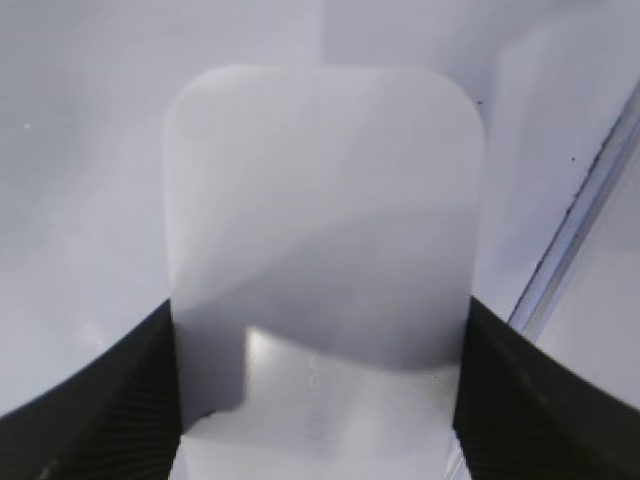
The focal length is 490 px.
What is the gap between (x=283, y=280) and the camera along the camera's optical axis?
97 mm

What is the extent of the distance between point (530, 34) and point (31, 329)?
27.4cm

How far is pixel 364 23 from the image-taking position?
0.725ft

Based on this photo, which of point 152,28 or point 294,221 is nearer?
point 294,221

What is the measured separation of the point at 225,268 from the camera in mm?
96

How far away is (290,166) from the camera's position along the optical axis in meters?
0.09

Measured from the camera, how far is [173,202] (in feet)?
0.30

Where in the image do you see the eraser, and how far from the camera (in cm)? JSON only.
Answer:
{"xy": [321, 230], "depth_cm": 9.4}

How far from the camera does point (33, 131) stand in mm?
219

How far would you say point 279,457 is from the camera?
11.1 cm

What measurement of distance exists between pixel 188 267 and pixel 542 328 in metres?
0.23

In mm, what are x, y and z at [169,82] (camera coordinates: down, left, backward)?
(-62, 68, -220)

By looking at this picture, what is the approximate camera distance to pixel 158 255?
0.24 metres

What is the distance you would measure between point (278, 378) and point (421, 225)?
44 millimetres

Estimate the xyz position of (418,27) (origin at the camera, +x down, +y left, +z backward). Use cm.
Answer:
(-8.8, -4.3, -22.3)

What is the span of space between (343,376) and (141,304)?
0.17 m

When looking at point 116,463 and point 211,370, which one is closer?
point 116,463

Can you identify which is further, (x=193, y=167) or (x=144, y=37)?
(x=144, y=37)
